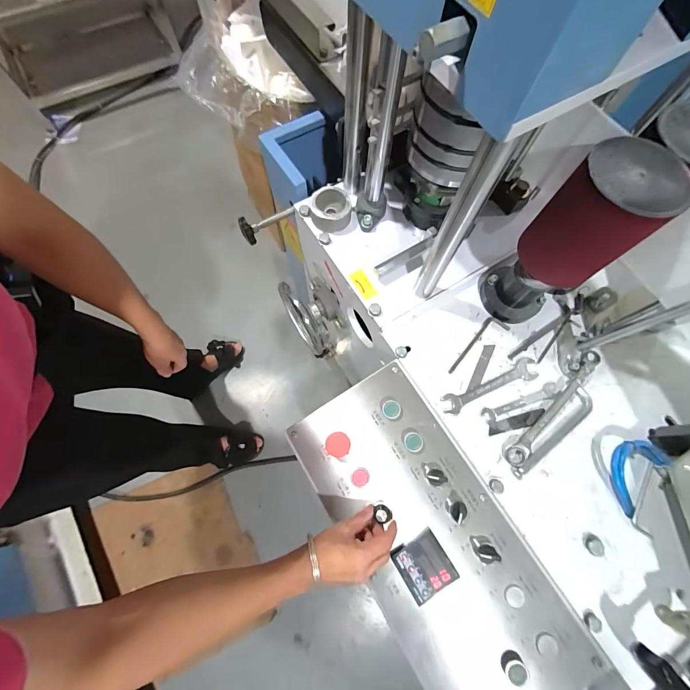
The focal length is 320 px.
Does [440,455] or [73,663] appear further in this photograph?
[440,455]

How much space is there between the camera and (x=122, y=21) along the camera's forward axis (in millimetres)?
1796

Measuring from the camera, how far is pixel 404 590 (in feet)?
1.546

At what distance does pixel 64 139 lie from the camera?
1587mm

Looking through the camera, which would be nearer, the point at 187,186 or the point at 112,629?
the point at 112,629

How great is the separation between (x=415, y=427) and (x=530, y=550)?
23.1cm

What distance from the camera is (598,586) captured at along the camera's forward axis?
45.0 centimetres

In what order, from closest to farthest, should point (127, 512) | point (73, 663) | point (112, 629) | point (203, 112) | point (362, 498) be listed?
point (73, 663) → point (112, 629) → point (362, 498) → point (127, 512) → point (203, 112)

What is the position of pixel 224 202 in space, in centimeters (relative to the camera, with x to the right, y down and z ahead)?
(-58.6, -69.4, 156.7)

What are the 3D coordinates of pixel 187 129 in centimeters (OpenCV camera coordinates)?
(-78.2, -107.3, 160.5)

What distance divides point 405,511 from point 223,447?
748 mm

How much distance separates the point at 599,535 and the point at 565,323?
0.334m

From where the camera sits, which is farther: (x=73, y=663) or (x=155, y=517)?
(x=155, y=517)

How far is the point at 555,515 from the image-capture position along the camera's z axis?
1.573 ft

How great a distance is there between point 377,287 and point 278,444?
31.60 inches

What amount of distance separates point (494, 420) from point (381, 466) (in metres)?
0.196

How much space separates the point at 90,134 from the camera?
162.6 centimetres

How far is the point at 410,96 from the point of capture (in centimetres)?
47.9

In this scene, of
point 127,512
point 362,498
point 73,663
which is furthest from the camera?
point 127,512

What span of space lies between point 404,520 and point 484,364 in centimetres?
28.4

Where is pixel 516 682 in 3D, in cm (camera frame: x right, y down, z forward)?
(22.3, 43.9, 41.9)

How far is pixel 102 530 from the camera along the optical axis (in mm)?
1038

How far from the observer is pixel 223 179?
1.568 m
